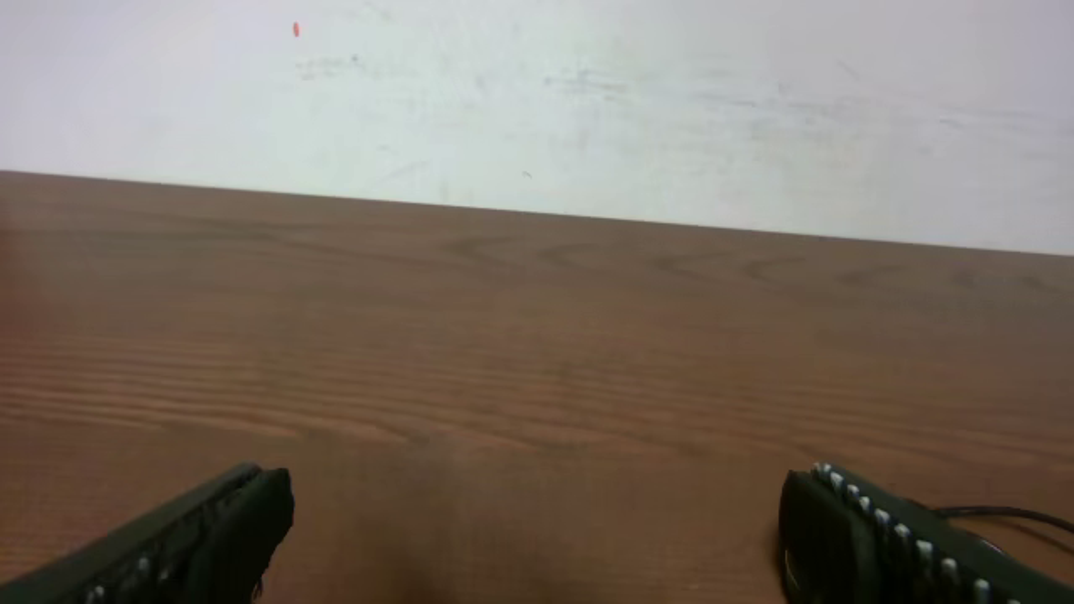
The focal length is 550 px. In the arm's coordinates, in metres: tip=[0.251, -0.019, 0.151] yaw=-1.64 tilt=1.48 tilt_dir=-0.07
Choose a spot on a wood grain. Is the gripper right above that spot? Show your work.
Wood grain: pixel (539, 388)
Where the gripper would land: below the picture
Error right in the picture ≈ 0.015 m
Error up in the picture ≈ 0.221 m
Picture right, in the arm's axes = (cos(yaw), sin(yaw)) = (cos(-1.64), sin(-1.64)) = (-0.069, -0.998)
Picture up, in the arm's axes = (-sin(yaw), cos(yaw)) = (0.998, -0.069)
Move = error right × picture right + error up × picture up = 0.015 × (-0.069, -0.998) + 0.221 × (0.998, -0.069) = (0.220, -0.030) m
New position = tip + move = (0.251, -0.019) + (0.220, -0.030) = (0.471, -0.049) m
Length of the move = √(0.220² + (-0.030)²) = 0.222 m
Lined up (within 0.02 m)? 0.222 ≥ 0.02, so no
